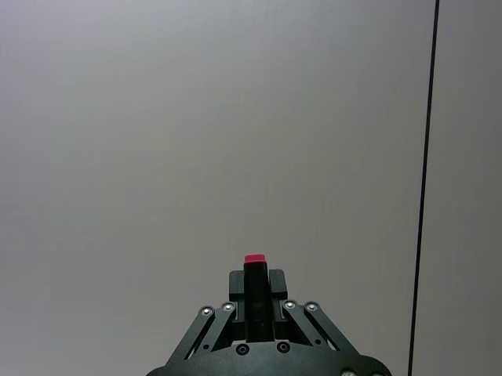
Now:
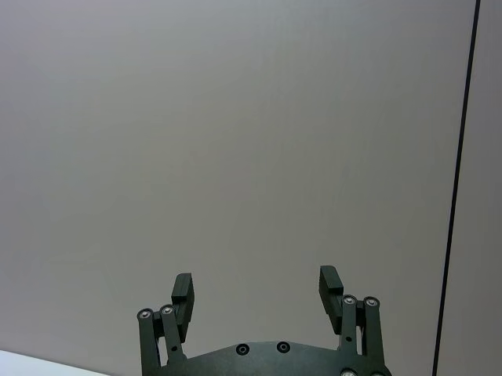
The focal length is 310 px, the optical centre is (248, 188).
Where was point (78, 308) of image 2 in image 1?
[79, 333]
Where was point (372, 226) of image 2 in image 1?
[349, 245]
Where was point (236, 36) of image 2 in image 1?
[213, 71]
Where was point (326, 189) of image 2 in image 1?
[305, 213]
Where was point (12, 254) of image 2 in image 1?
[12, 286]
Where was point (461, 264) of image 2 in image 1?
[430, 275]
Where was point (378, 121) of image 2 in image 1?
[349, 148]
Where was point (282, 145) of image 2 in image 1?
[262, 173]
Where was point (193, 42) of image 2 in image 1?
[173, 78]
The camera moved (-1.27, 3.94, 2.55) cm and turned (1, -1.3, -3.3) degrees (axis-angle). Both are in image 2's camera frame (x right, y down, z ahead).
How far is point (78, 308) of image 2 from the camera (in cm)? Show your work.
Same point in image 1: (79, 333)
Lens distortion: small
With the camera's turn undone = (79, 333) rotated by (-1, 1.3, 3.3) degrees = (79, 328)
Disparity in y = 328 - 308 = 20 px
Pixels from centre = 328 - 188 = 140 px
Depth = (focal length * move down - pixels from centre * move ahead) / disparity = (310 * 3.94 - 140 * 2.55) / 20 = (1221.4 - 357) / 20 = 864.4 / 20 = 43.2 cm
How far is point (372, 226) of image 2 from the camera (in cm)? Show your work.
Same point in image 1: (349, 245)
Lens distortion: small
With the camera's turn undone = (349, 245) rotated by (-1, 1.3, 3.3) degrees = (354, 257)
Disparity in y = 257 - 226 = 31 px
Pixels from centre = 257 - 188 = 69 px
Depth = (focal length * move down - pixels from centre * move ahead) / disparity = (310 * 3.94 - 69 * 2.55) / 31 = (1221.4 - 175.95) / 31 = 1045.45 / 31 = 33.7 cm
